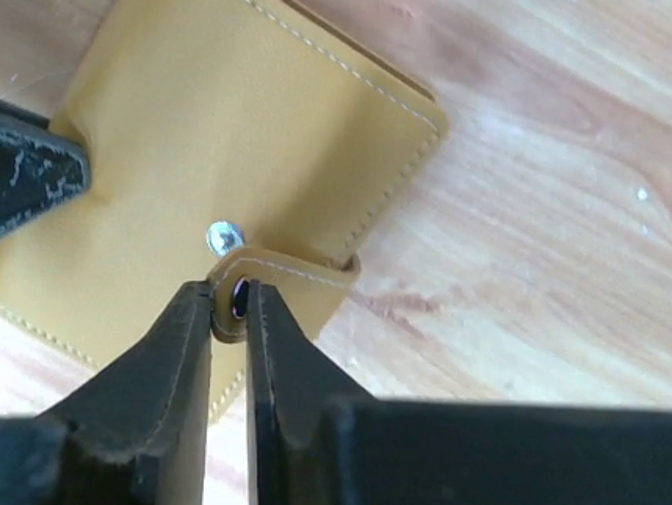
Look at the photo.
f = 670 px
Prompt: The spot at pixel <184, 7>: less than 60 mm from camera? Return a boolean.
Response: False

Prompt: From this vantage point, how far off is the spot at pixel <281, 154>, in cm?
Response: 14.7

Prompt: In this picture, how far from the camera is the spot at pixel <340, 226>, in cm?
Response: 15.6

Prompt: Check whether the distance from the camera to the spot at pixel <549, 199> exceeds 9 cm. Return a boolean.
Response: True

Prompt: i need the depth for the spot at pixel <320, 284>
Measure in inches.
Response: 6.3

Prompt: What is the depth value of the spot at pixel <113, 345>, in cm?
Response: 16.5

